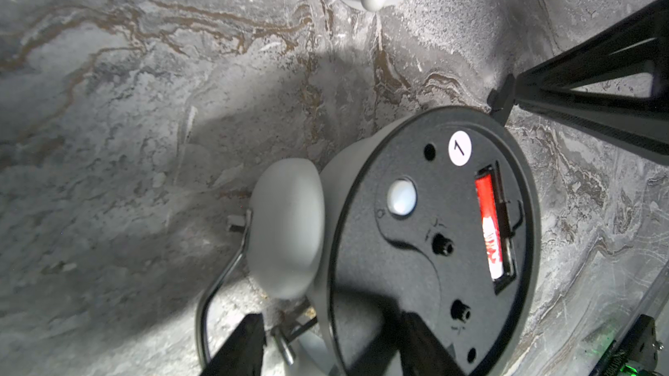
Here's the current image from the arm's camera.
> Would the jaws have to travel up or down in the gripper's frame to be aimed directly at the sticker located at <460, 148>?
To aim directly at the sticker located at <460, 148>, the end effector must shift, in its own frame, up.
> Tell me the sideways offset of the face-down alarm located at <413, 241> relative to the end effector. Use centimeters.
Roughly 2.8 cm to the right for the face-down alarm located at <413, 241>.
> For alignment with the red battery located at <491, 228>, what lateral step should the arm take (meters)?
Should be 0.068 m to the right.
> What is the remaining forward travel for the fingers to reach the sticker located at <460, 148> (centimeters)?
3.8 cm more.
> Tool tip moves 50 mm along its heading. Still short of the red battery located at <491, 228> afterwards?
Nope
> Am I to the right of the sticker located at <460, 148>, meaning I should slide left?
Nope
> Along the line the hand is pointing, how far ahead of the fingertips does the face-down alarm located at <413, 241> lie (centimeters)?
1.4 cm ahead.
